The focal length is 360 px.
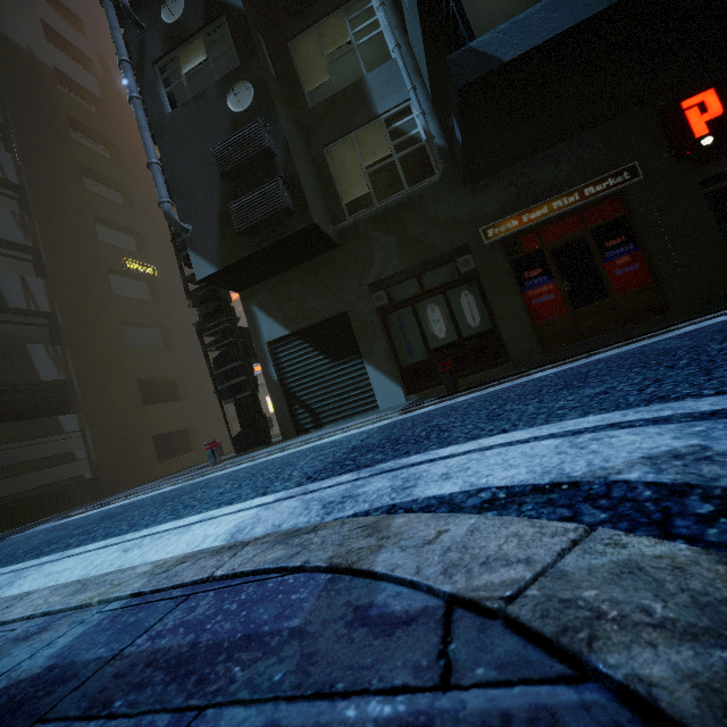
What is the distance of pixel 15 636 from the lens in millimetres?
1249

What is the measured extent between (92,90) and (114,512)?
28.4 m

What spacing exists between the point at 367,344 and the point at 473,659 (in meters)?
8.03

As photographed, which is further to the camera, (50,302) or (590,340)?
(50,302)

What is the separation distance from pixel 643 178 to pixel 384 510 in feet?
28.5

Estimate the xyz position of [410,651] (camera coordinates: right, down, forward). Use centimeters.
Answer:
(7, 45, 57)

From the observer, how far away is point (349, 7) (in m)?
8.77

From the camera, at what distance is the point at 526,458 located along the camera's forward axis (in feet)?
4.43

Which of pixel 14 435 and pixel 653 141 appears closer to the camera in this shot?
pixel 653 141

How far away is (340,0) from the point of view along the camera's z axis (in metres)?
8.70

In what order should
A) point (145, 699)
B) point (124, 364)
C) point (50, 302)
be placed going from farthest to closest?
point (124, 364)
point (50, 302)
point (145, 699)

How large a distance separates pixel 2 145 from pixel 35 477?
49.1 feet

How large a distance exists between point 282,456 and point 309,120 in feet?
26.8

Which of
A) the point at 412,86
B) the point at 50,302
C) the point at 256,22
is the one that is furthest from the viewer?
the point at 50,302

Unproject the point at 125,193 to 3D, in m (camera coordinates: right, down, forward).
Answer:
(-14.58, -10.40, 22.27)

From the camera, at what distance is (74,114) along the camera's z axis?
20.2 metres

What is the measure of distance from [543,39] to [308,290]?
6097mm

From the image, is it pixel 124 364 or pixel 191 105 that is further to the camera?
pixel 124 364

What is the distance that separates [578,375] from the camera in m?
3.26

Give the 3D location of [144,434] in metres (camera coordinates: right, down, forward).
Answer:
(-10.57, 3.43, 17.58)

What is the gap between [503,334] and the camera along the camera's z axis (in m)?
7.65

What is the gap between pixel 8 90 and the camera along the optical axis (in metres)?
17.0

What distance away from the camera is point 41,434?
13594 mm
